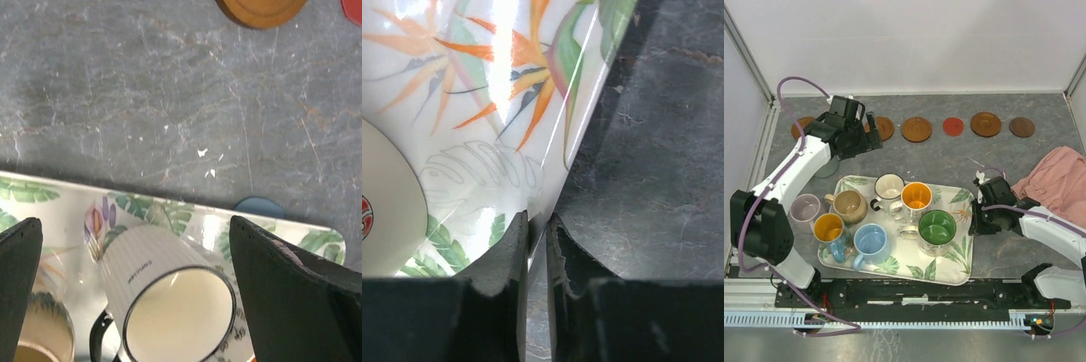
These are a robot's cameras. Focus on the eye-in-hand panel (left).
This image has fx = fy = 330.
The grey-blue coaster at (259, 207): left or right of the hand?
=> Right
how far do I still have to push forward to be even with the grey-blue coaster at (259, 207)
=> 124 mm
